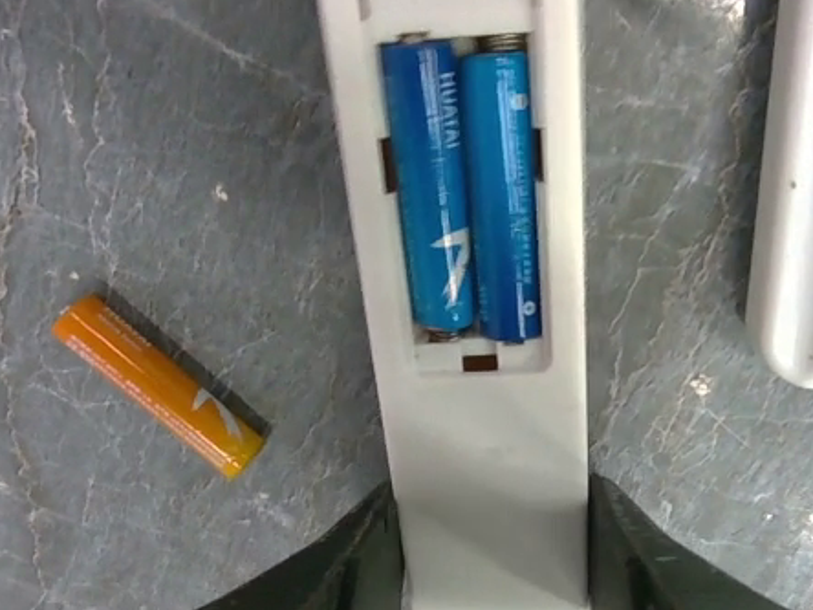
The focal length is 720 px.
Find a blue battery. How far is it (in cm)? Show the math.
Pixel: (418, 70)
Opposite edges: (417, 43), (449, 335)
Span in the image = sqrt((449 - 417)^2 + (335 - 43)^2) = 294 px
Real span: about 4.2 cm
Depth = focal length * real span / span in the image = 720 * 4.2 / 294 = 10.3 cm
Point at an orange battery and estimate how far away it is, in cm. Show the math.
Pixel: (110, 345)
Opposite edges: (68, 309), (248, 462)
Span in the image = sqrt((248 - 68)^2 + (462 - 309)^2) = 236 px
Real span: about 4.2 cm
Depth = focal length * real span / span in the image = 720 * 4.2 / 236 = 12.8 cm
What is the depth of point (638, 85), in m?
0.12
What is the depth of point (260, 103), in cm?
12.0
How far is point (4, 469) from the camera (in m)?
0.15
